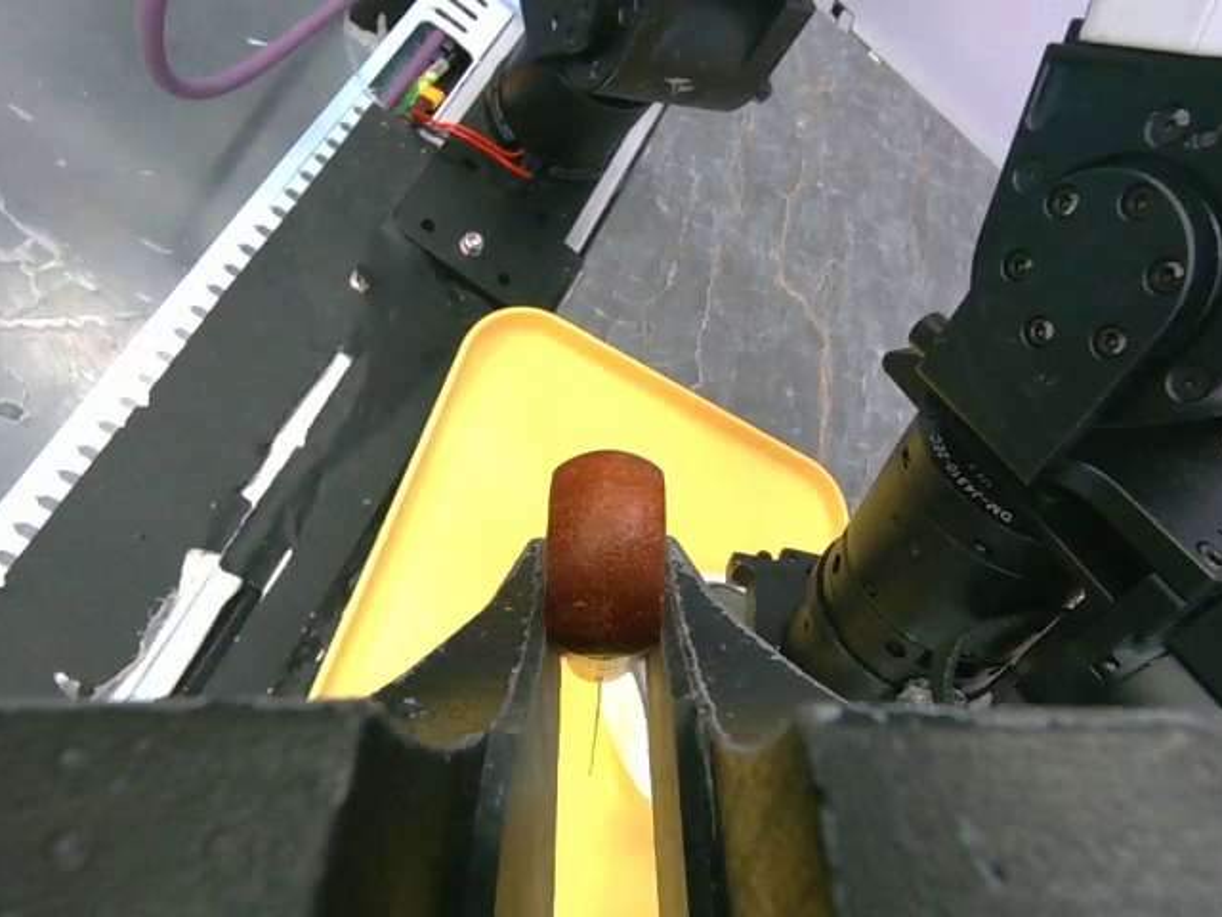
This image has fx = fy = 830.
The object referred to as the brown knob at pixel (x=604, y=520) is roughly 1.1 inches long.
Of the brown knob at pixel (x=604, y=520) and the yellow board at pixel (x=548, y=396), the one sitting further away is the yellow board.
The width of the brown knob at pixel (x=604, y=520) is 0.6 inches.
